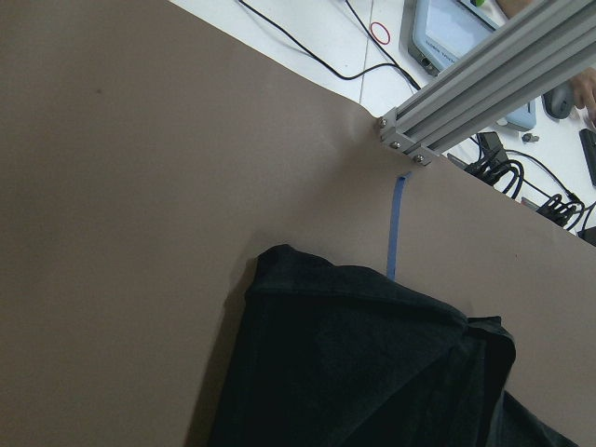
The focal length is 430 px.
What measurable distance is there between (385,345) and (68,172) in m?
0.272

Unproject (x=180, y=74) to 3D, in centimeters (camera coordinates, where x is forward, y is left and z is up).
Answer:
(35.2, 9.6, 12.3)

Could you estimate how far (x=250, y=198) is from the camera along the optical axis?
0.348 meters

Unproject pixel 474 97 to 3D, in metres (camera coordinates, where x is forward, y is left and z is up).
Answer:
(0.372, -0.151, 0.111)

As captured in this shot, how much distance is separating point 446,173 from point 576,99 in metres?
0.710

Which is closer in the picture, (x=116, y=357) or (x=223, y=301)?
(x=116, y=357)

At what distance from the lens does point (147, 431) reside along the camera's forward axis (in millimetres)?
258

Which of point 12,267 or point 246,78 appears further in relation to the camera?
point 246,78

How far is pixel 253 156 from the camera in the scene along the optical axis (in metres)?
0.363

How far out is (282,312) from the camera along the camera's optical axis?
309 mm

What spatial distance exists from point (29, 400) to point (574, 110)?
3.797 feet

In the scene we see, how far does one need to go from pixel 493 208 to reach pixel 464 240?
3.14 inches

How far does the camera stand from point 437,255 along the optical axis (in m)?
0.438

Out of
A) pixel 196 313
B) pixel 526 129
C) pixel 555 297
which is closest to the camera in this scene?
pixel 196 313

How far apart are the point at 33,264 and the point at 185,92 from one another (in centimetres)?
17.3

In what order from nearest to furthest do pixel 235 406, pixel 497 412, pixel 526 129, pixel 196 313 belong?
pixel 235 406 → pixel 196 313 → pixel 497 412 → pixel 526 129

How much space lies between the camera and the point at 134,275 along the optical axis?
28.3cm

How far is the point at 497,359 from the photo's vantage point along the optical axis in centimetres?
38.9

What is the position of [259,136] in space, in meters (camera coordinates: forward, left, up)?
(0.372, 0.034, 0.077)

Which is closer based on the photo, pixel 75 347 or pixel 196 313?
pixel 75 347

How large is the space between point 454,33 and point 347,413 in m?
0.706

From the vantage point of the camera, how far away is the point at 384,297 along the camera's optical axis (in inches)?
14.07

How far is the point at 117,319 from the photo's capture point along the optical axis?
27.0 centimetres
